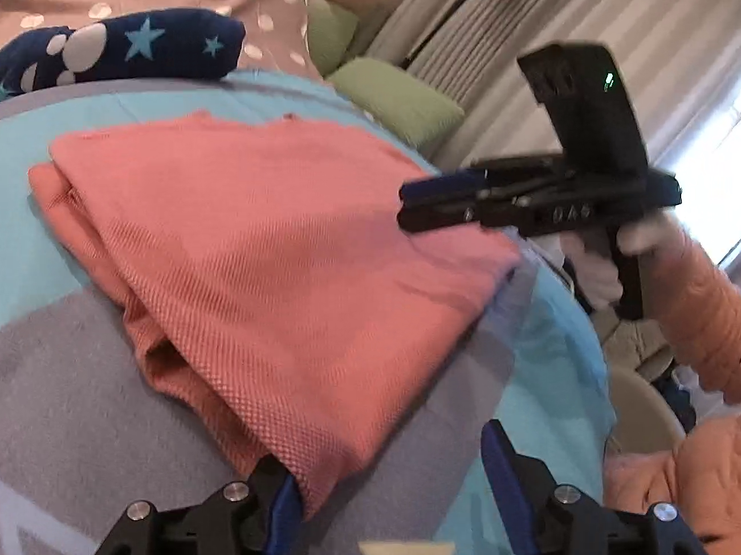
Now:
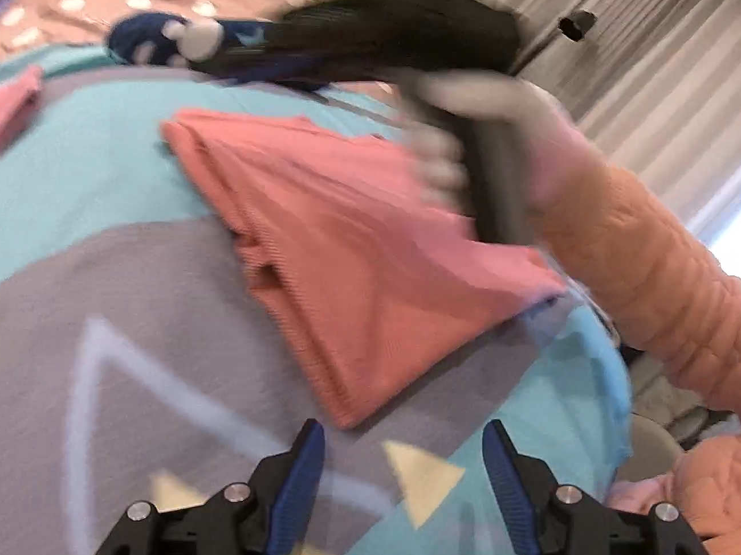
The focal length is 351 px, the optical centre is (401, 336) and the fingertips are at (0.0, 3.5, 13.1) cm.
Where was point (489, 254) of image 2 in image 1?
[439, 242]
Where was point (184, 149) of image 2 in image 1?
[52, 199]
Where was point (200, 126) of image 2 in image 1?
[72, 160]
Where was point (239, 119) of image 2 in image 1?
[123, 131]
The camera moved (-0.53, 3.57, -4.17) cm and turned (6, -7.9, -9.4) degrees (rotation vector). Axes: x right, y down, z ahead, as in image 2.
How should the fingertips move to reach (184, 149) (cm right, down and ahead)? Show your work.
In image 1: (52, 199)
Lens distortion: too large to triangulate
Estimated depth ≈ 16.5 cm
Right of the camera ≈ -13.6 cm
Down from the camera ≈ -11.7 cm
From the fingertips = (right, down, depth) - fingertips = (-13.6, -11.7, 16.5) - (0.0, 3.5, 13.1) = (-13.6, -15.2, 3.4) cm
Would the fingertips close on that exact spot? no
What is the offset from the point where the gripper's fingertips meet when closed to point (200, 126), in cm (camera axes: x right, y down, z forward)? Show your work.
In image 1: (72, 160)
Lens distortion: too large to triangulate
Estimated depth ≈ 19.0 cm
Right of the camera ≈ -14.7 cm
Down from the camera ≈ -15.4 cm
From the fingertips = (right, down, depth) - fingertips = (-14.7, -15.4, 19.0) - (0.0, 3.5, 13.1) = (-14.7, -18.9, 5.9) cm
Would the fingertips close on that exact spot? no
